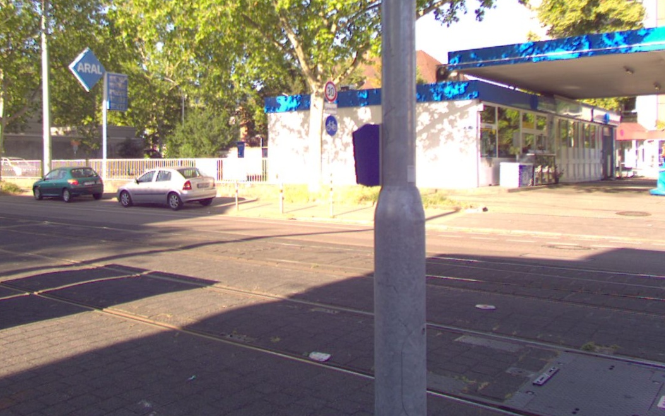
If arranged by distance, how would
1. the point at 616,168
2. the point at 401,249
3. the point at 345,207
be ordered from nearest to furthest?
the point at 401,249
the point at 345,207
the point at 616,168

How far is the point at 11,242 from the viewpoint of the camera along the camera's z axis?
1023 centimetres

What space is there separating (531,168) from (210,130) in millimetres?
15156

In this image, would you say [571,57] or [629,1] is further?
[629,1]

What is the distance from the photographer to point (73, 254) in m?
9.01

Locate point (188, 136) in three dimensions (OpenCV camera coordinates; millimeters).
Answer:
(-7686, -3688, 32680)

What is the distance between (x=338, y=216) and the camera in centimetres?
1834

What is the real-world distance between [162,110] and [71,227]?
4511cm

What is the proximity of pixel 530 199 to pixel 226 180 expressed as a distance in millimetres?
11141

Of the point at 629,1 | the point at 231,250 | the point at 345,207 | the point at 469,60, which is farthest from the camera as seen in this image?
the point at 629,1

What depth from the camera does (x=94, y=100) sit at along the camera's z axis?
50066 mm

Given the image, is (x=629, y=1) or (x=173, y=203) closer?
(x=173, y=203)

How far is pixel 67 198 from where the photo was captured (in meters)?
24.3

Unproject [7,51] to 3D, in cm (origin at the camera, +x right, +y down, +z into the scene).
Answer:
(-1702, -793, 3044)

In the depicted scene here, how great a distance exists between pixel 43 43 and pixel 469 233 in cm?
2860

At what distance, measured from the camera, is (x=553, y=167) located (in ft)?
93.5

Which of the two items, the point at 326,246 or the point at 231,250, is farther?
the point at 326,246

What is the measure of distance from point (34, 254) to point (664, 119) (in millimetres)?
54403

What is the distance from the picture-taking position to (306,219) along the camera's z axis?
17948 millimetres

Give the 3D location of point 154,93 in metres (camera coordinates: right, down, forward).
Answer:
(-15.93, -9.98, 54.30)

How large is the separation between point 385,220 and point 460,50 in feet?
30.5

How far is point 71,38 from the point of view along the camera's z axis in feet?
118

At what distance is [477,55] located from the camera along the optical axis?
23253 mm
